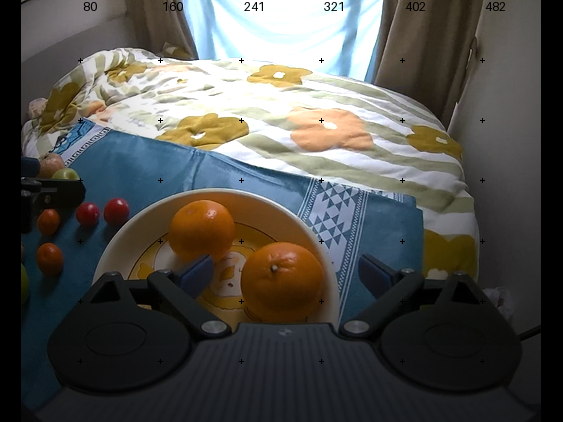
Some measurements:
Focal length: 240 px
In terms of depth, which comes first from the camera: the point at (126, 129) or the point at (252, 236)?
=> the point at (252, 236)
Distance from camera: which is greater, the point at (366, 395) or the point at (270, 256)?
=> the point at (270, 256)
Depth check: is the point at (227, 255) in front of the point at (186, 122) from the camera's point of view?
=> yes
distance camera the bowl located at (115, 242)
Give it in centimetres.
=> 17.9 cm
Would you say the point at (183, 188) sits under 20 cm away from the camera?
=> no
